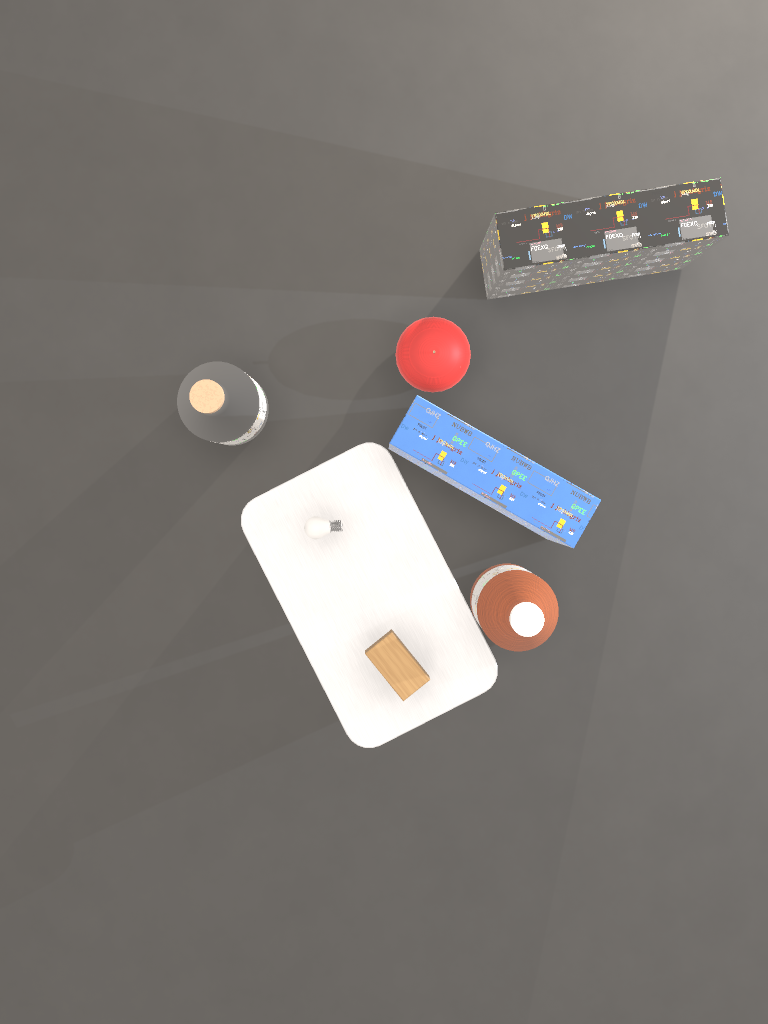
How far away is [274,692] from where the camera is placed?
6.722ft

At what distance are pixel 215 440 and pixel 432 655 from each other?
0.292 m

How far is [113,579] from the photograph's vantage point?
2.047 metres

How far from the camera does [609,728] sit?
2.050 metres

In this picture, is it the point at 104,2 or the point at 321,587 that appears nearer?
the point at 321,587

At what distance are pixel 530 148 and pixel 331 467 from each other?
16.68 inches

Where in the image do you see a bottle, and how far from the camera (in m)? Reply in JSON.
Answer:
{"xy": [514, 607], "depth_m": 1.759}

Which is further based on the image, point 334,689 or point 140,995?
point 140,995

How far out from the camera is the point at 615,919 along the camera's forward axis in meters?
2.053

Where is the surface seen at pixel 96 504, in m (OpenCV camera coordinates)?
(-0.300, -0.008, 2.046)

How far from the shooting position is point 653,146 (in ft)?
6.695

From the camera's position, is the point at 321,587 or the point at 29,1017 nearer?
the point at 321,587

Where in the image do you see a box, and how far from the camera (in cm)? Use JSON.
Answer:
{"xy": [493, 473], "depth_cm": 175.8}

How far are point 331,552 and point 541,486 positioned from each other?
0.236 metres

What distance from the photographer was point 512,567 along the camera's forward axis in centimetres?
194.9

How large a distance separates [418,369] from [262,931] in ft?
1.997

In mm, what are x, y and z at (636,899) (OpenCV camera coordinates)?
(264, 405, 2052)

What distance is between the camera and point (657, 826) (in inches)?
80.76

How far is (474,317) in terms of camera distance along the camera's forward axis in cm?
204.3
